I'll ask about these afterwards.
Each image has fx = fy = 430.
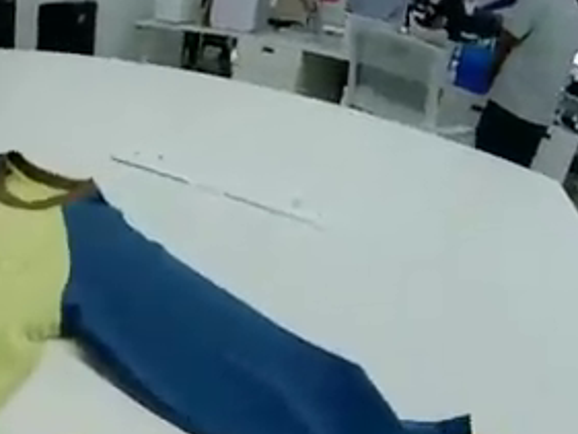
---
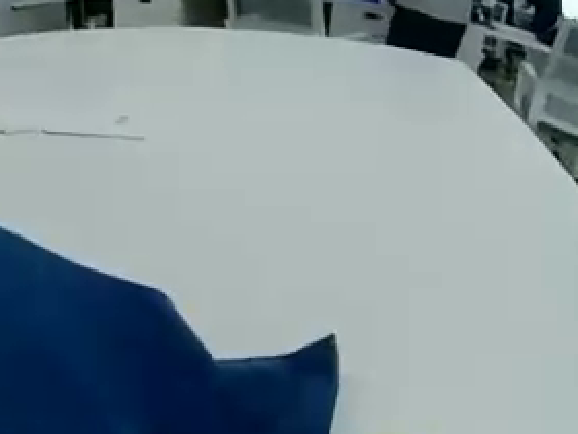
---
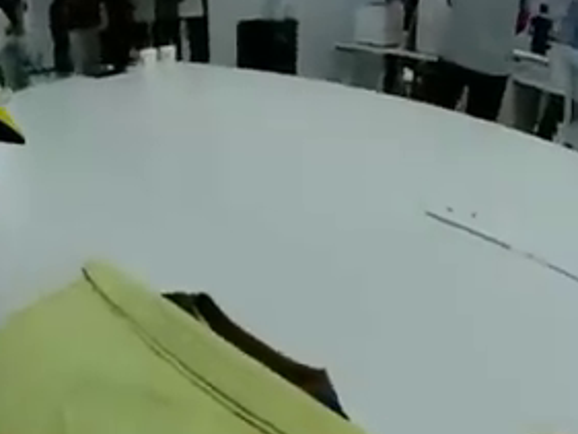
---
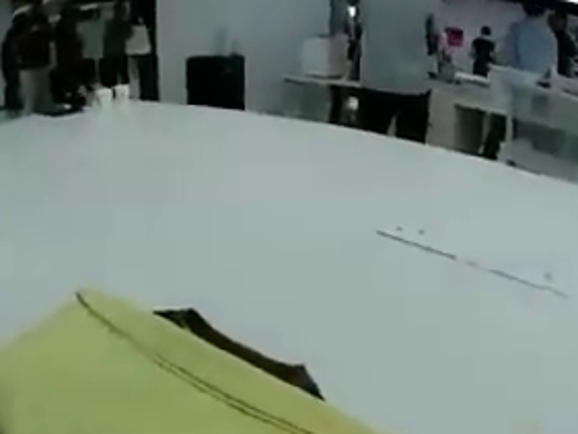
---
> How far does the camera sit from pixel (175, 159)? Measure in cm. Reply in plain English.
Looking through the camera, pixel (175, 159) is about 93.7 cm away.
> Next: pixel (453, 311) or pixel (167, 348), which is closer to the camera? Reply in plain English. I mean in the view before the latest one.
Weighing pixel (453, 311) against pixel (167, 348) for camera distance, the nearer is pixel (167, 348).
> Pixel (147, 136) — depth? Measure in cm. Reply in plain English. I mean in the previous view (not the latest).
The camera sees pixel (147, 136) at a depth of 82.2 cm.
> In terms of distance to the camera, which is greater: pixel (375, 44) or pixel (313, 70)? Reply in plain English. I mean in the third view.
Between pixel (313, 70) and pixel (375, 44), the one that lies farther from the camera is pixel (313, 70).
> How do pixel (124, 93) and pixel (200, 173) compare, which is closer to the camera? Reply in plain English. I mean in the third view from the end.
In the comparison between pixel (124, 93) and pixel (200, 173), the closer to the camera is pixel (200, 173).
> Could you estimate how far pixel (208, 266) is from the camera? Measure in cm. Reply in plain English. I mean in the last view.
The camera sees pixel (208, 266) at a depth of 52.2 cm.
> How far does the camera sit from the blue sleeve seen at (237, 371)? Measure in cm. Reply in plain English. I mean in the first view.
The blue sleeve seen at (237, 371) is at a depth of 27.5 cm.
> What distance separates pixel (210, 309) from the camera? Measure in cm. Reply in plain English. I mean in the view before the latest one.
Pixel (210, 309) is at a depth of 34.0 cm.
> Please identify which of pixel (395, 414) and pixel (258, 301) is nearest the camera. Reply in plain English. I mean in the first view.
Looking at pixel (395, 414) and pixel (258, 301), the camera sits closer to pixel (395, 414).
